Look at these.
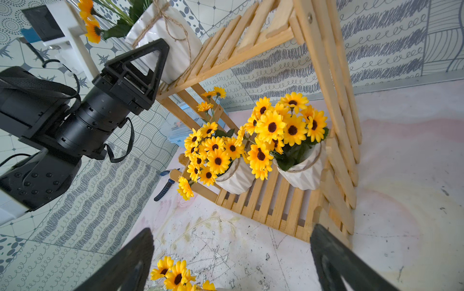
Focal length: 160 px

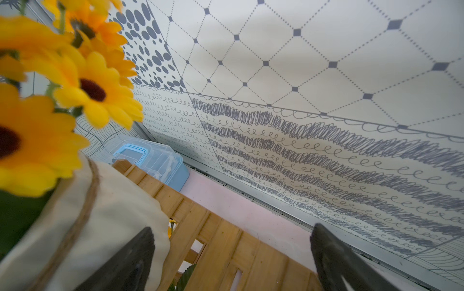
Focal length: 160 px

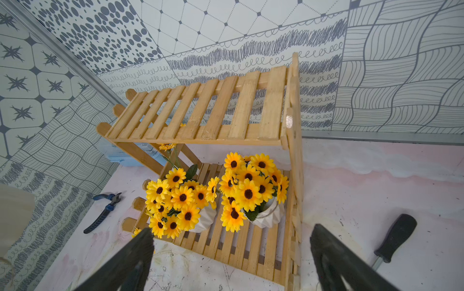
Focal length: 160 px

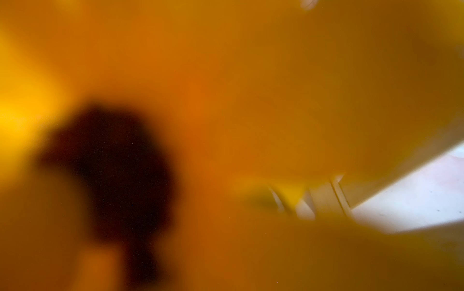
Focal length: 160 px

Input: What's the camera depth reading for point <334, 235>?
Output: 0.119 m
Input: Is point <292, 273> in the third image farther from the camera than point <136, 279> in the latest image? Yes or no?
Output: Yes
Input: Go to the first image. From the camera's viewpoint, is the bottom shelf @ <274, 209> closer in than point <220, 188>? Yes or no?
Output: Yes
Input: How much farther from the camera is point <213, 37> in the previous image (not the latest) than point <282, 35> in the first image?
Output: 0.228 m
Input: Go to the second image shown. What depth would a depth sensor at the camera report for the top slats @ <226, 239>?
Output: 0.119 m
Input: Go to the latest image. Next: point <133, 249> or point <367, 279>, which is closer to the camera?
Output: Point <367, 279>
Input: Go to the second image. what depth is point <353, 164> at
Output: 0.218 m
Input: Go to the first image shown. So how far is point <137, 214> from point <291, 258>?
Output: 0.688 m
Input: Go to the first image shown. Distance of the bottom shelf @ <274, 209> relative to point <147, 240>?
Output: 0.278 m
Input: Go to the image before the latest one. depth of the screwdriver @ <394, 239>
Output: 0.269 m
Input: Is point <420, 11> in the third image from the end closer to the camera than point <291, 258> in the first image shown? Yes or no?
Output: Yes
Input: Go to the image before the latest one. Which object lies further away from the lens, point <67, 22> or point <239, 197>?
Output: Point <67, 22>
